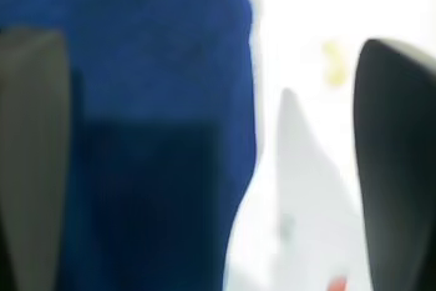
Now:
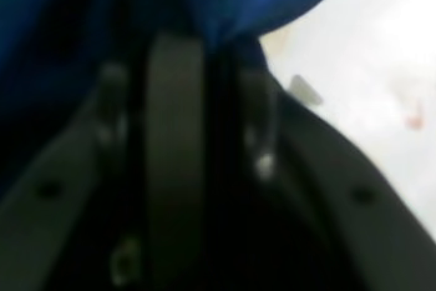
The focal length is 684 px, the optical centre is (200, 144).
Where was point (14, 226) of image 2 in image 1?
on the gripper
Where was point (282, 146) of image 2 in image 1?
on the gripper
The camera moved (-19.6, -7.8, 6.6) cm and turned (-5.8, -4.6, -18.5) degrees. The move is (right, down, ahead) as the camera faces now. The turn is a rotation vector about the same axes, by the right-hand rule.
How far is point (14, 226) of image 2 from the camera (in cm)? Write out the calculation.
Match in image 1: it moves with the camera, so can't triangulate
Depth: about 7.8 cm
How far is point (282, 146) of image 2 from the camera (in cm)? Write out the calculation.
Match in image 1: it moves with the camera, so can't triangulate
Depth: about 9.2 cm
